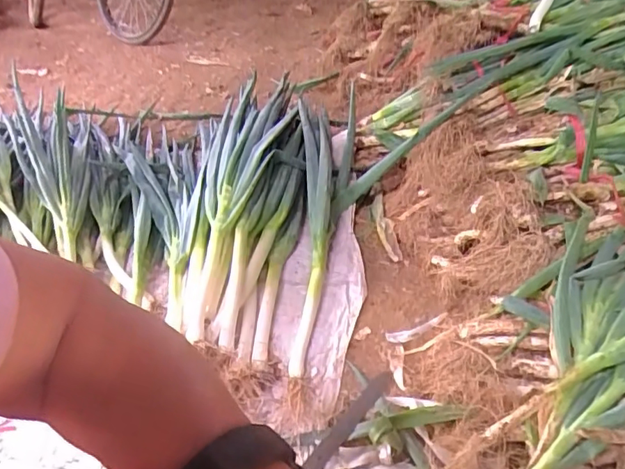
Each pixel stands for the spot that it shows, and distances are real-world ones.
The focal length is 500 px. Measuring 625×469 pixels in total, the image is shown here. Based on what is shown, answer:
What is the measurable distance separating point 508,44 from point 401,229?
589mm

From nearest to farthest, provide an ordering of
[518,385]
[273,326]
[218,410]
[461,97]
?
[218,410], [518,385], [273,326], [461,97]

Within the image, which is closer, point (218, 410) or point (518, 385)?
point (218, 410)

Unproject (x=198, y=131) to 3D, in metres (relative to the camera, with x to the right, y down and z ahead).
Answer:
(-0.373, -0.337, 1.643)

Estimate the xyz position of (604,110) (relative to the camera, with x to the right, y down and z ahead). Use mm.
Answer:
(624, -266, 1079)

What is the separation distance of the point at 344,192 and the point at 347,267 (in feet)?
0.796

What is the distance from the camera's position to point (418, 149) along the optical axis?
123.2 centimetres

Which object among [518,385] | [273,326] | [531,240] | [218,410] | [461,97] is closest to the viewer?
[218,410]

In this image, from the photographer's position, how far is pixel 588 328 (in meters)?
0.808

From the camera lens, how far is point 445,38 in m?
1.452

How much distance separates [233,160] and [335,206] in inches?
11.59

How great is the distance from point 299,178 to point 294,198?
2.78 inches

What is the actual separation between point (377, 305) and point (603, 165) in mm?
556

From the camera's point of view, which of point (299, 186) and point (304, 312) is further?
point (299, 186)

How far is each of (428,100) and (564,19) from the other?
46.4 centimetres

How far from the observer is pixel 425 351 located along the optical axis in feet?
3.050

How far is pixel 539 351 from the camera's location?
0.851 m

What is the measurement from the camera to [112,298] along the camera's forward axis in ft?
0.952

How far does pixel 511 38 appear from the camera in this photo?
138.1cm

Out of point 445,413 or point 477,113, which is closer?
point 445,413

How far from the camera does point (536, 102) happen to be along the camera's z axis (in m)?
1.209

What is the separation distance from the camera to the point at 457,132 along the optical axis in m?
1.166

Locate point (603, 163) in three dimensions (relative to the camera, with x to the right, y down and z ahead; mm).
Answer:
(608, -149, 1056)
